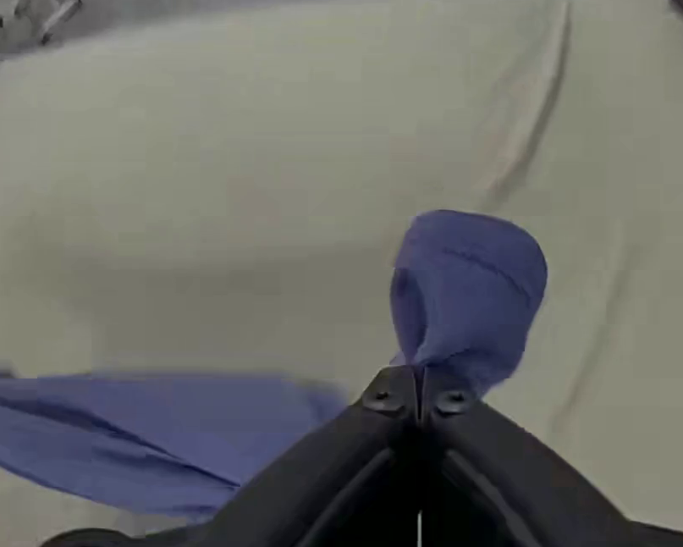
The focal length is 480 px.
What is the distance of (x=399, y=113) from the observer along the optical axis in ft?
2.306

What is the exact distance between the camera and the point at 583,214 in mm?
554

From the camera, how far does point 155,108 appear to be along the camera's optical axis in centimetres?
82.2

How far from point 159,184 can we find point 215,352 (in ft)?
1.005

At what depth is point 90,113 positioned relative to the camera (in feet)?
2.798

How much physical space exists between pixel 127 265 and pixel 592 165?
2.176 ft

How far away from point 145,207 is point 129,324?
7.56 inches

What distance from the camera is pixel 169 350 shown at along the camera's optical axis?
0.568 meters

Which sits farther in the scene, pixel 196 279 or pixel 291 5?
pixel 291 5

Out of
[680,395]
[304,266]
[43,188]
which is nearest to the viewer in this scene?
[680,395]

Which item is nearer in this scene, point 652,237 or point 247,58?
point 652,237

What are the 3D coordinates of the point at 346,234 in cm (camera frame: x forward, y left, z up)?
(60.8, -0.6, 4.8)

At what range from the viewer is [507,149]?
2.068ft

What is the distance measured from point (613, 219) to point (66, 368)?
2.395ft

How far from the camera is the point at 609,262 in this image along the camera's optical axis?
51.5 centimetres

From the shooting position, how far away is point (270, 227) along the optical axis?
2.085ft

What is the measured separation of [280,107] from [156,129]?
0.229 metres

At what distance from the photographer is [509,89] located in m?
0.692

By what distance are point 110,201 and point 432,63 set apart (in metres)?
0.587

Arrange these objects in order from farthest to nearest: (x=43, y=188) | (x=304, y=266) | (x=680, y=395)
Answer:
(x=43, y=188), (x=304, y=266), (x=680, y=395)

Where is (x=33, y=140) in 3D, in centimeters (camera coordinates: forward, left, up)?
(84.9, 64.5, 23.1)

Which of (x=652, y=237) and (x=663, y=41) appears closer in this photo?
(x=652, y=237)

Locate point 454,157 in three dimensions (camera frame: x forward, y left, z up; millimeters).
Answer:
(640, -156, 159)
